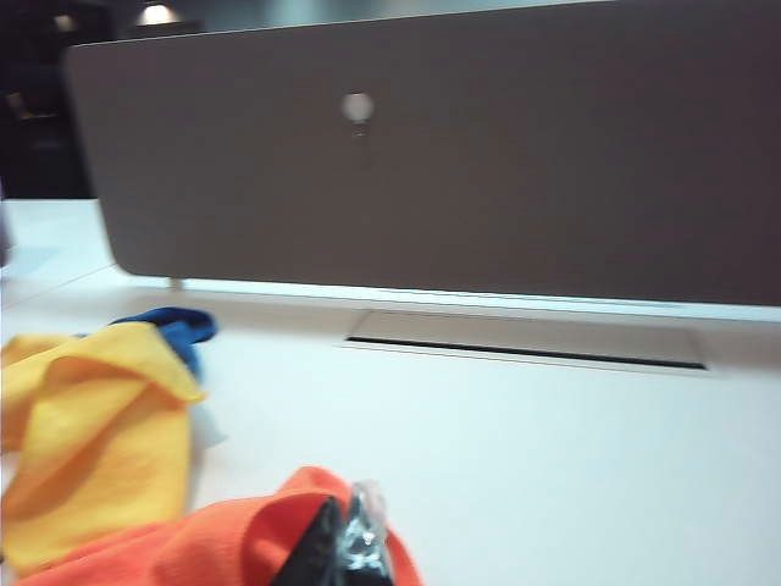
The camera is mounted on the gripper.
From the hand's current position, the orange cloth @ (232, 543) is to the left.
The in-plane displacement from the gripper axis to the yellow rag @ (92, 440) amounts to 0.196 m left and 0.194 m down.
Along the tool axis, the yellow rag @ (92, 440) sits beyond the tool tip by 0.196 m.
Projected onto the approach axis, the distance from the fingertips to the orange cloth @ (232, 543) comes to 0.091 m.
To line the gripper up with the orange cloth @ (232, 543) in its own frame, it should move 0.068 m left and 0.147 m down.
